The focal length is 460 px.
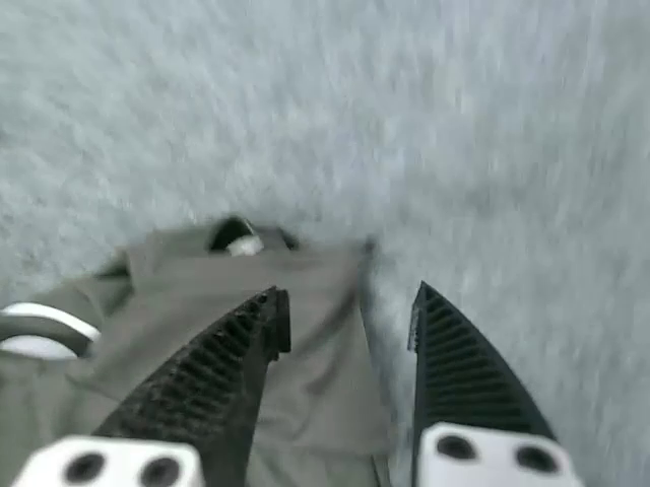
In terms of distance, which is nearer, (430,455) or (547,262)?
(430,455)

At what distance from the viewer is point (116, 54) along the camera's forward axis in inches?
8.00

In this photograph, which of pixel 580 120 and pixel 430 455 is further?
pixel 580 120

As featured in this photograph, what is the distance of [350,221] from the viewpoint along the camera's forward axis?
8.08 inches

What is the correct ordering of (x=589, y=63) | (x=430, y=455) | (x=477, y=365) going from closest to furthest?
(x=430, y=455)
(x=477, y=365)
(x=589, y=63)

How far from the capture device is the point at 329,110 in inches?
7.93

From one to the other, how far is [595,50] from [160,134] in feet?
0.623

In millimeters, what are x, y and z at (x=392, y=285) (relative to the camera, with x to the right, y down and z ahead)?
(33, 21, 207)

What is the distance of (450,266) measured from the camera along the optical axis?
205mm

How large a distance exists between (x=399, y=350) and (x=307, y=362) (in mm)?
42

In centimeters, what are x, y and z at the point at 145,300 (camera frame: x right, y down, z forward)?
(-7.8, 2.8, 20.9)

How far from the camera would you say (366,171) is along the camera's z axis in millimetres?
203

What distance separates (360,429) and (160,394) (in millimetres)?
139

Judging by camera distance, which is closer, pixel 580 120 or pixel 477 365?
pixel 477 365

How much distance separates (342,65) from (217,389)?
0.151 meters

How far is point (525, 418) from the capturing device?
84mm

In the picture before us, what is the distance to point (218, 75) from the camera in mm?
203

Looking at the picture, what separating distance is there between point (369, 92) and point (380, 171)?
34mm

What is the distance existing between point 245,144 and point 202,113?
23 mm

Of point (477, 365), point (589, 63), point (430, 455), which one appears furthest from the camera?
point (589, 63)

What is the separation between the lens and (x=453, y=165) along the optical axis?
0.659 ft

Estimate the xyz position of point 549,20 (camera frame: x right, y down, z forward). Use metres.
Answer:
(0.097, -0.091, 0.194)

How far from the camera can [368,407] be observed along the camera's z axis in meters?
0.209
